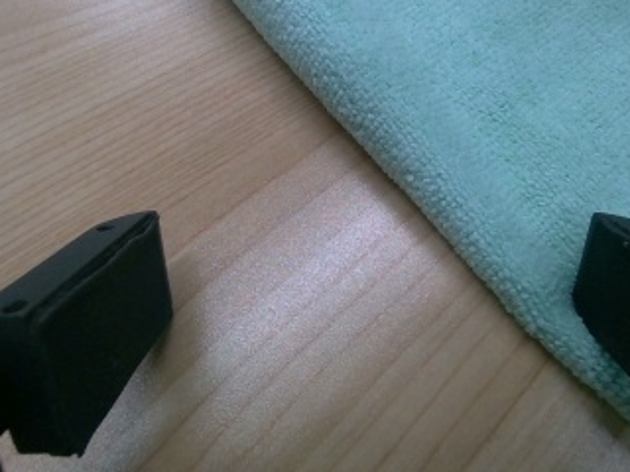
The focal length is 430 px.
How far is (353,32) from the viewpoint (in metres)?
0.11

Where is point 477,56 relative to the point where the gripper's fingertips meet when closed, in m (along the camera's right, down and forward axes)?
(0.027, -0.057, 0.002)

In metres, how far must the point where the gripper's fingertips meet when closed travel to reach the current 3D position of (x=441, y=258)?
0.02

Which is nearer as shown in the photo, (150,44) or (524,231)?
(524,231)

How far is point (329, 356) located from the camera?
9.3 cm

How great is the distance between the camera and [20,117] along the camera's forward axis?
12.2 cm

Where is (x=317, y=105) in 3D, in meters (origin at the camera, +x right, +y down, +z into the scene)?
(0.001, -0.037, 0.121)

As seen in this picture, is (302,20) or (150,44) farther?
(150,44)

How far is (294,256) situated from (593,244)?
0.06 meters

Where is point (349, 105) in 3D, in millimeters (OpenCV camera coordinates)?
(8, -31, 101)

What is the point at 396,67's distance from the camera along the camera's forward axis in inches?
4.16

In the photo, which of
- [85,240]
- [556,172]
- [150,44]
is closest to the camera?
[85,240]

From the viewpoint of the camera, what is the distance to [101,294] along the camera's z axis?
69mm

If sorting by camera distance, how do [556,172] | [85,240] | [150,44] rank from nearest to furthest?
1. [85,240]
2. [556,172]
3. [150,44]

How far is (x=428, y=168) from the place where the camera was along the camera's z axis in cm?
9.5

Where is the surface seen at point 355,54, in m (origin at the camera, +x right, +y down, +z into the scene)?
(0.010, -0.044, 0.104)

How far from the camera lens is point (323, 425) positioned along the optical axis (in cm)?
8.8

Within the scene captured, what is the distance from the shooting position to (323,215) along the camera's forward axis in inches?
4.21

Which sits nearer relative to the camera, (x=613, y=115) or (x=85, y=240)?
(x=85, y=240)

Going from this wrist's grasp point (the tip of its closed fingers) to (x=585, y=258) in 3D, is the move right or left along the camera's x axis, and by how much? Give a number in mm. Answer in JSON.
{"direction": "right", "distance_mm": 36}

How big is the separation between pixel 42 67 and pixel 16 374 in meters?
0.10

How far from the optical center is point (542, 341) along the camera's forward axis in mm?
86

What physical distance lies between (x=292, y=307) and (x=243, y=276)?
0.046 feet

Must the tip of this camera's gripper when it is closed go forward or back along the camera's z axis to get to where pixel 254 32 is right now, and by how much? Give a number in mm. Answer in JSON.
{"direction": "forward", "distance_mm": 20}

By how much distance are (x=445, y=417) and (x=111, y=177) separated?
9.9 cm

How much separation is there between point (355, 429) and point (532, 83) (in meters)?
0.10

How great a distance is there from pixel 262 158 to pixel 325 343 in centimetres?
5.1
